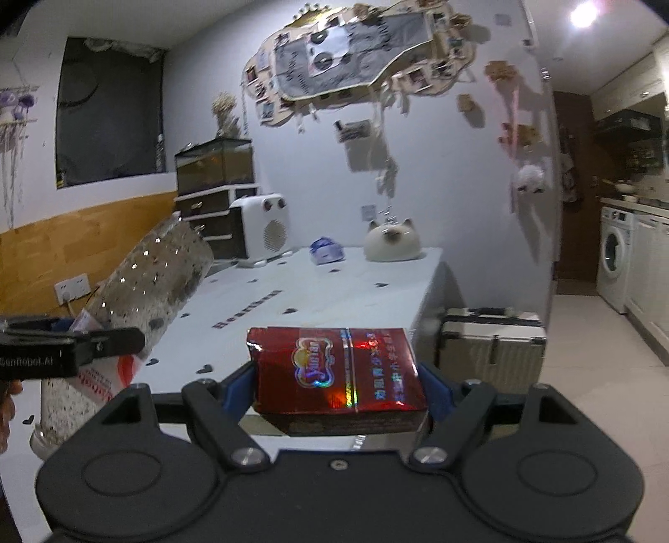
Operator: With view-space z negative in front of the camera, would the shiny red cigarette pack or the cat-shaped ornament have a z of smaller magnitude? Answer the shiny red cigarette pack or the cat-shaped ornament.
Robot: the shiny red cigarette pack
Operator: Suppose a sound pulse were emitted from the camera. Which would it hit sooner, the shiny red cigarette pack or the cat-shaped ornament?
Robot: the shiny red cigarette pack
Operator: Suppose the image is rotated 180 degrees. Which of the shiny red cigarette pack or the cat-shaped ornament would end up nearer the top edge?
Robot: the shiny red cigarette pack
